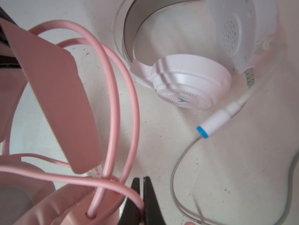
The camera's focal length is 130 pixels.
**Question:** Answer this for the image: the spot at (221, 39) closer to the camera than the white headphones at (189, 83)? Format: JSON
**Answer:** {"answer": false}

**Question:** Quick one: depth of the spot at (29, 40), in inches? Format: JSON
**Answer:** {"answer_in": 3.7}

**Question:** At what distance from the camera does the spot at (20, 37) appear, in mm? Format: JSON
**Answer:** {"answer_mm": 89}

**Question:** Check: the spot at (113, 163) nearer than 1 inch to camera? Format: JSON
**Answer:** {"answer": false}

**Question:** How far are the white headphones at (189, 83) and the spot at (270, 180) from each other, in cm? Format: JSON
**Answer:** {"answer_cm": 19.8}

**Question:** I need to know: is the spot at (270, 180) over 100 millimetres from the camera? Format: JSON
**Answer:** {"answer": true}

